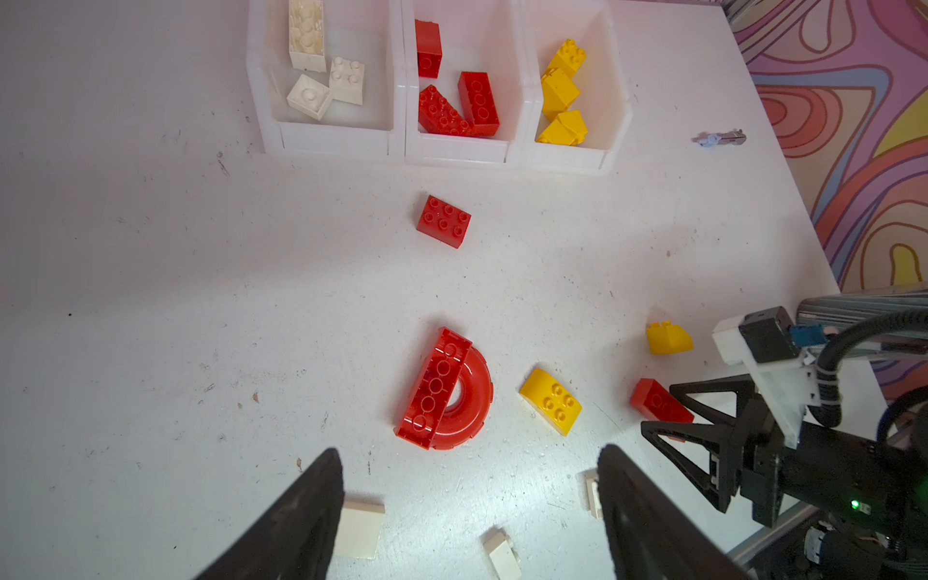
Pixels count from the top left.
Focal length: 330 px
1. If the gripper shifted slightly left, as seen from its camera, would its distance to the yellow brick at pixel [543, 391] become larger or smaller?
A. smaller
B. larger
B
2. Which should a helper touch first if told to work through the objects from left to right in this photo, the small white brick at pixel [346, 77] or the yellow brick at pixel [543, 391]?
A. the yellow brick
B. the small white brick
B
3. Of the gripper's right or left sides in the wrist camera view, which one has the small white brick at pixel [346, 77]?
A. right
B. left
B
